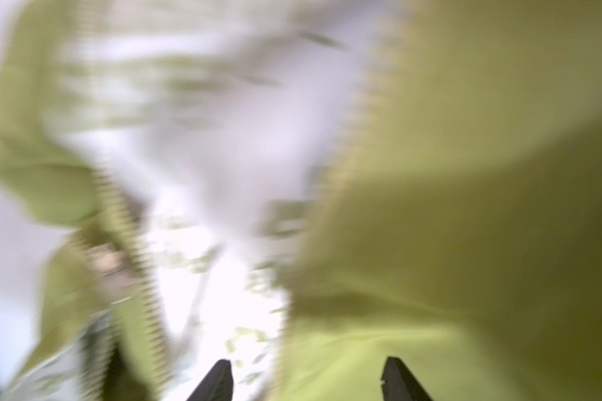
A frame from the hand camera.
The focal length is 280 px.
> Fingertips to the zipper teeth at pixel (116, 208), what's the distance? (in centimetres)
12.5 centimetres.
